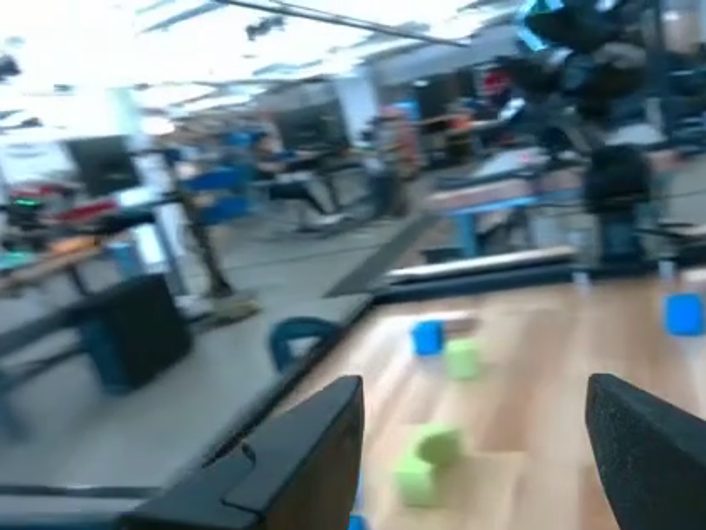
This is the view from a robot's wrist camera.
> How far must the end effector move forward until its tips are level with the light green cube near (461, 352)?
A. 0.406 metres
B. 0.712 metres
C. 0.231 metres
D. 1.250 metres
A
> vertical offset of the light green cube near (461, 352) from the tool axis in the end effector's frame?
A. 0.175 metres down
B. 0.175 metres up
A
